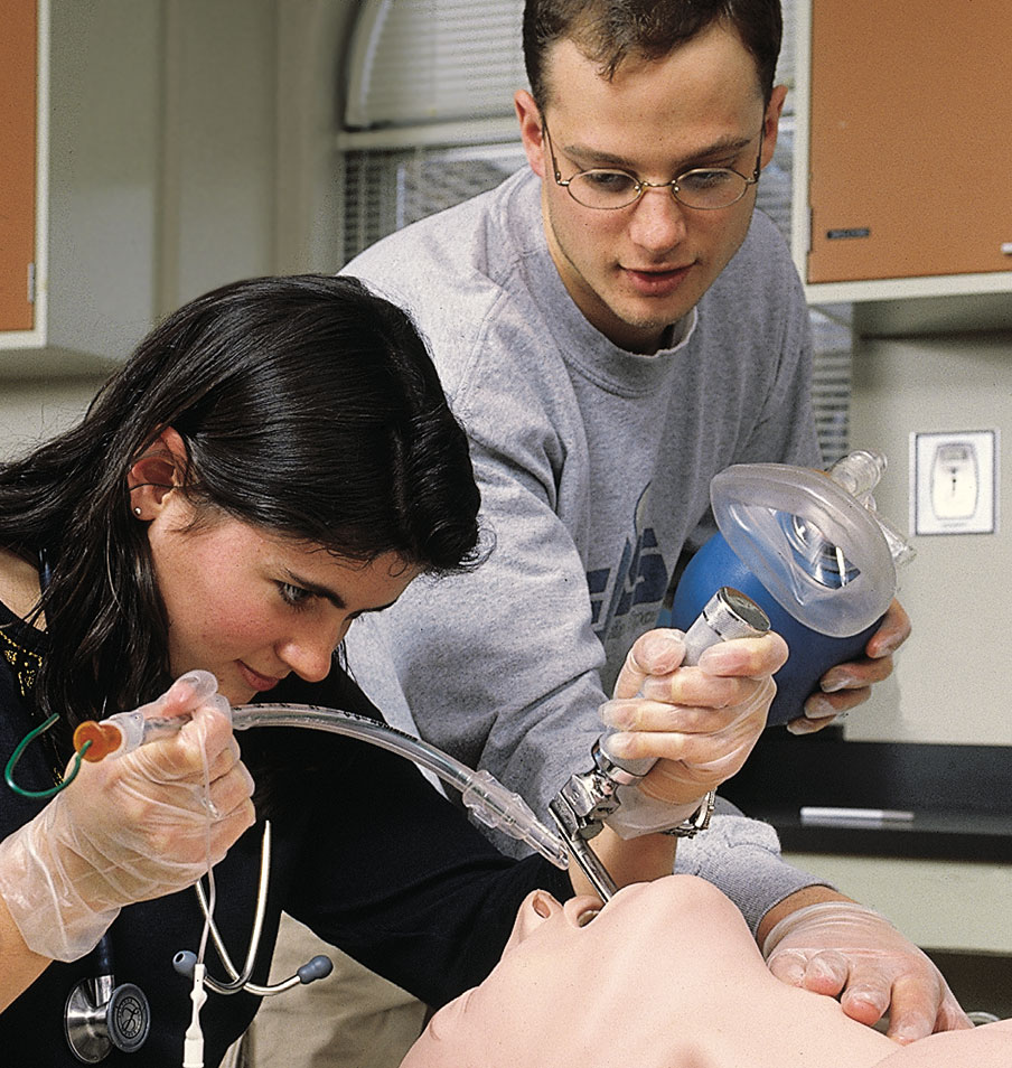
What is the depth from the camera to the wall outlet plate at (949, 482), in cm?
274.0
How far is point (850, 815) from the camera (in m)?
2.42
